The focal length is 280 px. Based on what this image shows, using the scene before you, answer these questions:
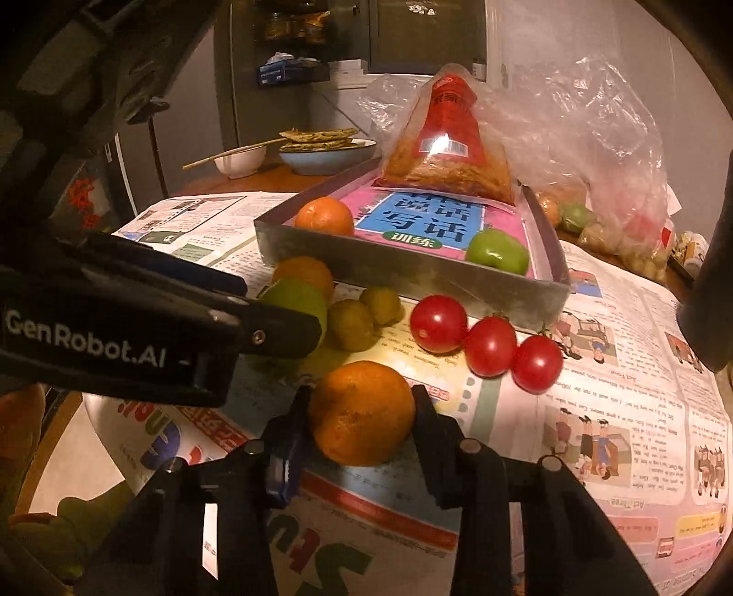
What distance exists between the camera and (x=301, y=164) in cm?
41.9

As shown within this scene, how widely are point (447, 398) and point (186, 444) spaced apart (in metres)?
0.131

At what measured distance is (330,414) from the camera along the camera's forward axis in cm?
9.3

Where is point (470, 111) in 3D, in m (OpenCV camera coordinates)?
(0.144, -0.282, 0.283)

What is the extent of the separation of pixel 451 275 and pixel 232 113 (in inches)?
41.05

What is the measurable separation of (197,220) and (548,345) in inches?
16.05

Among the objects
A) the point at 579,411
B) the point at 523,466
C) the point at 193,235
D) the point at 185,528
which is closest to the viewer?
the point at 185,528

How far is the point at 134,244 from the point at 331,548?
0.155 metres

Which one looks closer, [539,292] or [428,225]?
[539,292]

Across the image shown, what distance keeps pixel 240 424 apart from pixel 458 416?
104 mm

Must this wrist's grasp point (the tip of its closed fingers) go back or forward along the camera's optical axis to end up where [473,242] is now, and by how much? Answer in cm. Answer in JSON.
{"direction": "forward", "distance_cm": 3.2}

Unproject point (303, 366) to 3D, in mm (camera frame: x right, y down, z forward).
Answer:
(-33, 25, 147)

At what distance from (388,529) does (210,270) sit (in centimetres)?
15.1

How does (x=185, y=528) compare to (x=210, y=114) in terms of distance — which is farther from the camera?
(x=210, y=114)

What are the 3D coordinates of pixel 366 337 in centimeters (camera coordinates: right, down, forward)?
(0.1, 0.9, 14.7)

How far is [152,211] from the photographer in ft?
1.293

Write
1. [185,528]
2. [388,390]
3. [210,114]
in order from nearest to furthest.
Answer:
[185,528] → [388,390] → [210,114]

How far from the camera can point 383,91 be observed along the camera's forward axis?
42.1 centimetres

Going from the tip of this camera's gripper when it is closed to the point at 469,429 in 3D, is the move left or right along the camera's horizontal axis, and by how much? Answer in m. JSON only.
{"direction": "right", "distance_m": 0.048}

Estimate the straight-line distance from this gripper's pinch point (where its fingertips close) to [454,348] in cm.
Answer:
5.2

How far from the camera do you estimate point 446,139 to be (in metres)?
0.284

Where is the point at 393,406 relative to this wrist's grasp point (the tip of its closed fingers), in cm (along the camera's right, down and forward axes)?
(0.9, -0.7, -3.7)

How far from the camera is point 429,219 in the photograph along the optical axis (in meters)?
0.261

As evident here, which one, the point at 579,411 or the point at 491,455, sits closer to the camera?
the point at 491,455

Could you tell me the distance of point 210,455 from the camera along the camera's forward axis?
10.5 cm

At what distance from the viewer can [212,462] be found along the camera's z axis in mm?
72

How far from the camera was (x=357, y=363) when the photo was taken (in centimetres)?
10.6
